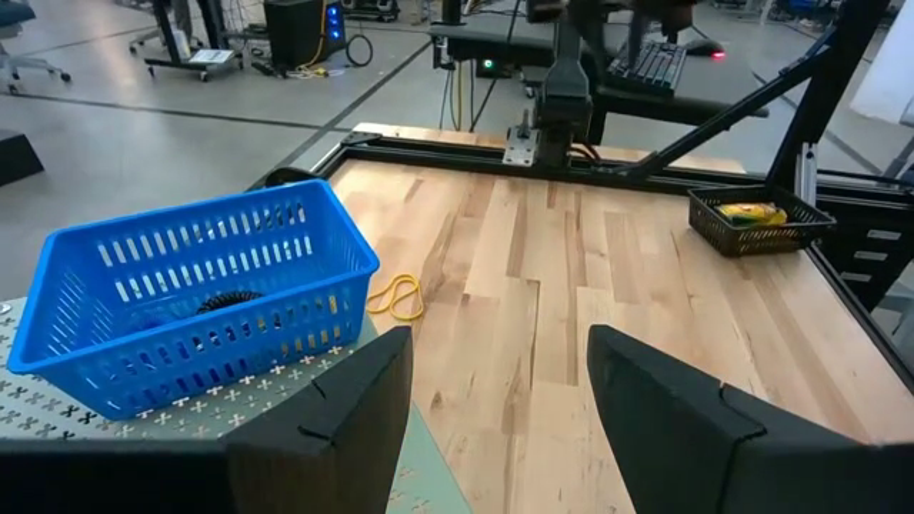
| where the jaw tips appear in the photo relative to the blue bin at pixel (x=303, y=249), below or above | below |
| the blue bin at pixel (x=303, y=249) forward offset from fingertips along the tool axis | 20.0 centimeters |
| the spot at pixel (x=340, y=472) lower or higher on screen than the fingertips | lower |
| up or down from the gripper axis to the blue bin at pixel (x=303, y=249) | down |
